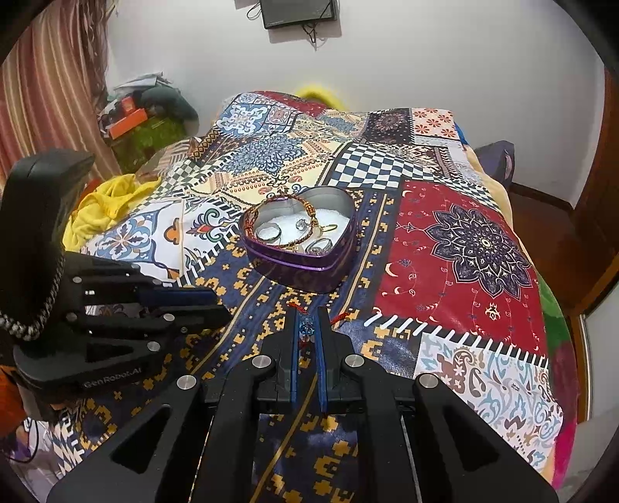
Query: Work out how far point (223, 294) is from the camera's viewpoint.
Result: 183 millimetres.
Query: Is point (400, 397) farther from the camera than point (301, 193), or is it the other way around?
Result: Point (301, 193).
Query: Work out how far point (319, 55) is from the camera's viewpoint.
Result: 973 millimetres.
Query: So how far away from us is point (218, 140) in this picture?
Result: 531 millimetres.
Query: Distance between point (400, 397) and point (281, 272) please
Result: 124 millimetres.
